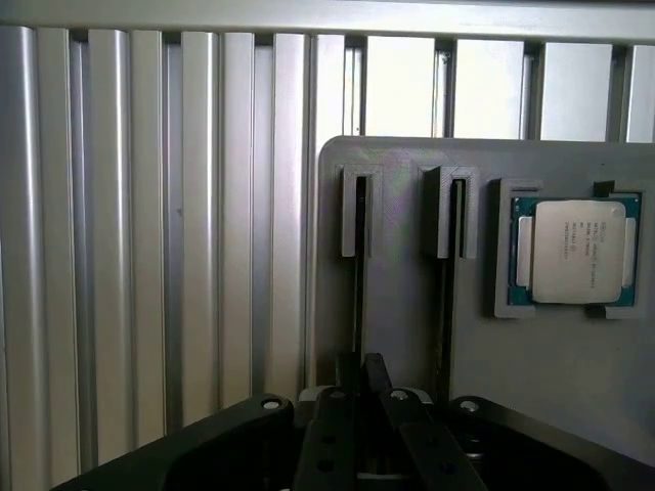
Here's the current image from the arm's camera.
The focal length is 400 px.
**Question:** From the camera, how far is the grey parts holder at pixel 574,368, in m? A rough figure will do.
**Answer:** 0.18 m

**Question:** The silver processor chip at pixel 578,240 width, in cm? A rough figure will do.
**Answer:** 4 cm

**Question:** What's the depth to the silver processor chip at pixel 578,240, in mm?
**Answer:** 161 mm

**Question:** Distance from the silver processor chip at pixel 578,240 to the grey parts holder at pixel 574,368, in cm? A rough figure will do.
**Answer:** 6 cm

